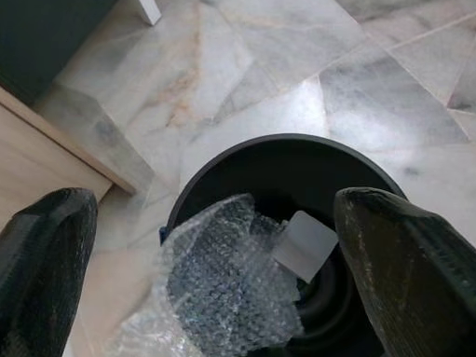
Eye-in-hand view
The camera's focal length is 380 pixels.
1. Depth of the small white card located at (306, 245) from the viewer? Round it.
The small white card located at (306, 245) sits about 66 cm away.
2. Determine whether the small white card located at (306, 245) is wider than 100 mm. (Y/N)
N
